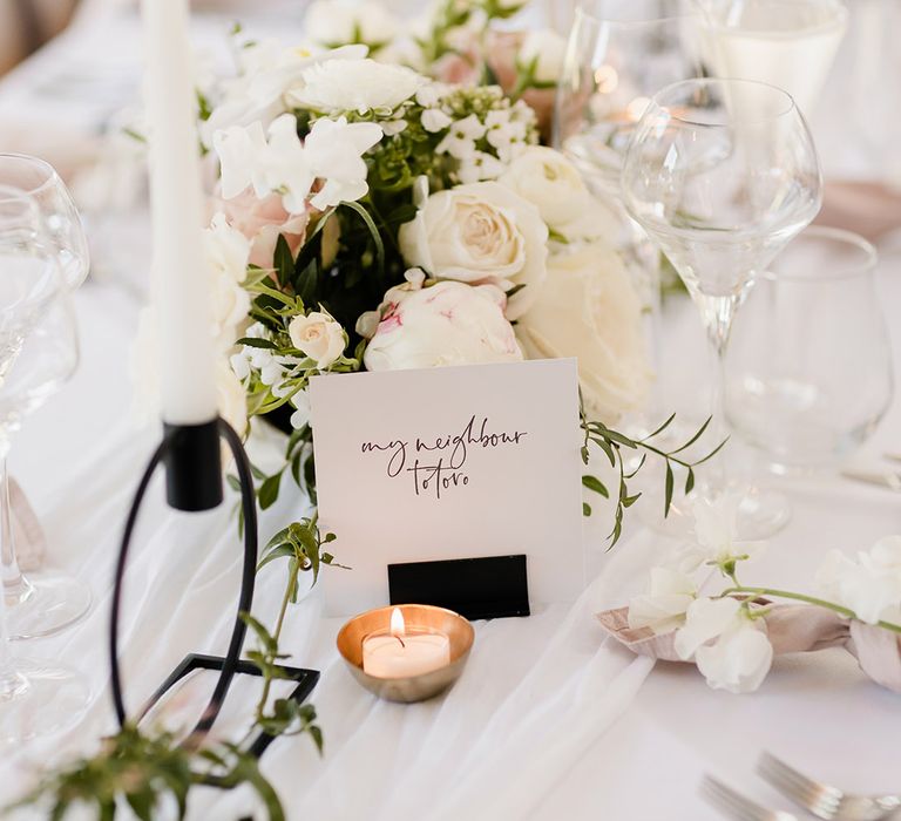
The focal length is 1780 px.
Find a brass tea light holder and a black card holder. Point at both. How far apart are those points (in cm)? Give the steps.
Brass tea light holder: pixel (412, 628), depth ≈ 79.5 cm
Black card holder: pixel (465, 585), depth ≈ 84.7 cm
Offset in the image plane ≈ 2.8 cm
Depth offset = 84.7 − 79.5 = 5.2 cm
Distance = √(offset in the image plane² + depth offset²) = √(2.8² + 5.2²) = 5.9 cm
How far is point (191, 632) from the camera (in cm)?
83.7
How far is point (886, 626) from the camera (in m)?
0.75
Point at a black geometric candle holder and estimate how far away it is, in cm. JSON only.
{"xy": [202, 496], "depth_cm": 68.3}
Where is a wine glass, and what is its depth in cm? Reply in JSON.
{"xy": [724, 216], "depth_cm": 86.7}
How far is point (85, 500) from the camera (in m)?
0.97
